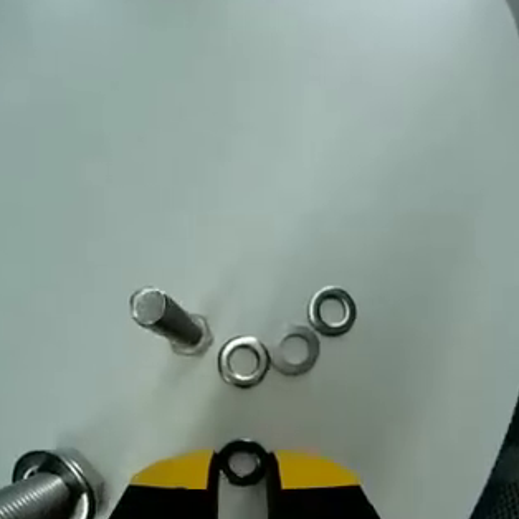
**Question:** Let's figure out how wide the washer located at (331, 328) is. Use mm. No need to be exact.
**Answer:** Approx. 20 mm

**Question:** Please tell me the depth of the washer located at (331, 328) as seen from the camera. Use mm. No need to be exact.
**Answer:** Approx. 136 mm

